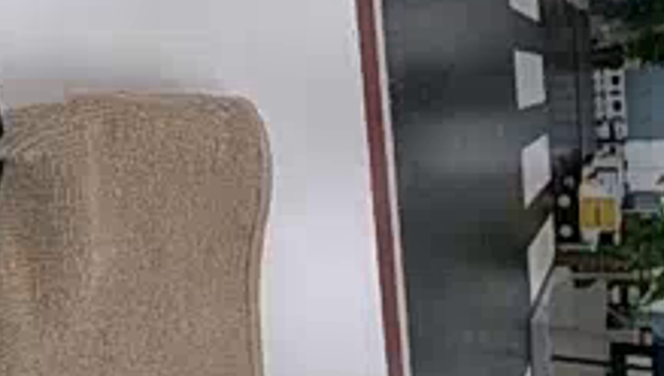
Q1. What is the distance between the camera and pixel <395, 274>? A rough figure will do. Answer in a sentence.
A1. The distance from the camera to pixel <395, 274> comes out to 3.2 meters.

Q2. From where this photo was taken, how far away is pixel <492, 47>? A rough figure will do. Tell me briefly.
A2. The image puts pixel <492, 47> at a depth of 5.5 meters.

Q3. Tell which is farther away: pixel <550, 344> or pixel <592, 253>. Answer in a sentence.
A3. In this photo, of pixel <550, 344> and pixel <592, 253>, the more distant one is pixel <592, 253>.

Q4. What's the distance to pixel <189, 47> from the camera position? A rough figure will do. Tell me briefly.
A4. The range from the camera to pixel <189, 47> is 0.3 meters.

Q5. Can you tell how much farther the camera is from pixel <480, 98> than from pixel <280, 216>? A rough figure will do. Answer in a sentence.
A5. The depth of pixel <480, 98> exceeds that of pixel <280, 216> by 4.6 meters.

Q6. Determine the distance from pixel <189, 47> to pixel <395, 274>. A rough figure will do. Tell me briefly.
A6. As the crow flies, pixel <189, 47> to pixel <395, 274> is 2.9 meters.

